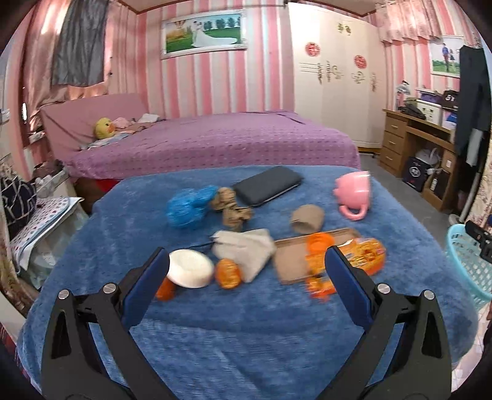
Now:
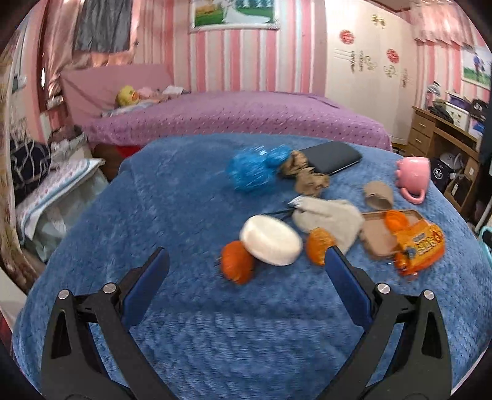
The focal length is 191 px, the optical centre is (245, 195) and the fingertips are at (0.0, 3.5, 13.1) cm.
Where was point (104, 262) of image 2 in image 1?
[81, 286]
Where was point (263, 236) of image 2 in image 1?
[179, 267]
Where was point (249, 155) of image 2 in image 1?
[180, 198]
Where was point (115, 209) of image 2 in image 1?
[88, 246]
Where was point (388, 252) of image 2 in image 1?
[299, 276]
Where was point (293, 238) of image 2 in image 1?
[205, 267]
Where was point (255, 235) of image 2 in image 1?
[172, 267]
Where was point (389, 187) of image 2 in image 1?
[321, 208]
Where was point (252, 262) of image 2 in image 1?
[174, 285]
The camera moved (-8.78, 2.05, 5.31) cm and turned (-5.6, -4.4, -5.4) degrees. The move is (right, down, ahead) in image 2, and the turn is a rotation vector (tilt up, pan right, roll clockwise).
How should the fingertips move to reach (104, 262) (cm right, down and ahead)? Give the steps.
In image 1: (81, 286)
Lens distortion: too large to triangulate
Depth by eye ~ 15.0 cm
Right of the camera ~ -14.9 cm
Down from the camera ~ 7.0 cm
Offset = (right, down, depth) - fingertips = (-14.9, 7.0, 15.0) - (0.0, 3.5, 13.1) = (-14.9, 3.5, 1.9) cm
If I closed now, would that point be between the fingertips? no
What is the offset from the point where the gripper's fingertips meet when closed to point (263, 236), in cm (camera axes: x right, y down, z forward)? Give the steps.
In image 1: (179, 267)
Lens distortion: too large to triangulate
Depth by eye ~ 16.5 cm
Right of the camera = (x - centre x) * depth / focal length = (263 - 245) * 16.5 / 191 = 1.6 cm
Down from the camera = (y - centre y) * depth / focal length = (236 - 195) * 16.5 / 191 = 3.5 cm
Offset = (right, down, depth) - fingertips = (1.6, 3.5, 16.5) - (0.0, 3.5, 13.1) = (1.6, 0.0, 3.4) cm
If I closed now, would that point be between the fingertips? no
